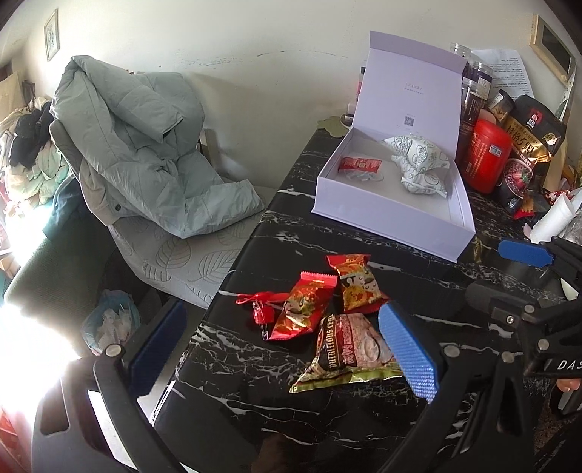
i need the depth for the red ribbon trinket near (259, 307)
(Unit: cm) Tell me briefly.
Roughly 20.1 cm from the viewpoint.

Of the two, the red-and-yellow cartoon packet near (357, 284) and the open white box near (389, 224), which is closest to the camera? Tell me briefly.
The red-and-yellow cartoon packet, it seems.

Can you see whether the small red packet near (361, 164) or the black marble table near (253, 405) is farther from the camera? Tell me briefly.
The small red packet is the more distant one.

